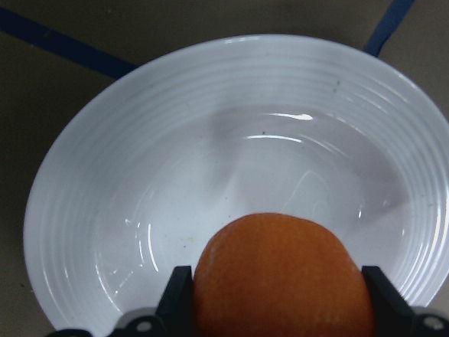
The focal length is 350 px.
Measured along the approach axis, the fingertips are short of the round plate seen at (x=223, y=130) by 1.2 cm.
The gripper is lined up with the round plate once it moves 2.3 cm left and 6.8 cm up.
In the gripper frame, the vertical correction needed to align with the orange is 2.1 cm up.
